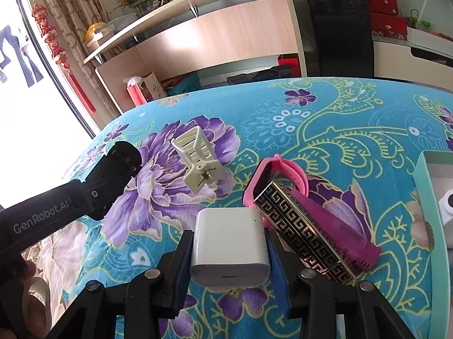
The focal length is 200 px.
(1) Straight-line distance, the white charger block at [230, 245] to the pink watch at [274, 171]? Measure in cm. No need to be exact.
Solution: Straight line: 9 cm.
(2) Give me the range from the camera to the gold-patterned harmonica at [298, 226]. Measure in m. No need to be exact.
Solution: Somewhere near 0.10 m.
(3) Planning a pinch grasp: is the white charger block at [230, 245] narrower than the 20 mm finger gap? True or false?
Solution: False
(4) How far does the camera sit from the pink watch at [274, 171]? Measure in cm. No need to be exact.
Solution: 17 cm.
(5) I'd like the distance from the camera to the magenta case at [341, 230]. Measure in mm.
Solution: Close to 113 mm.
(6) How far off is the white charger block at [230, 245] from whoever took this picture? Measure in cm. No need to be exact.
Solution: The white charger block at [230, 245] sits about 10 cm away.
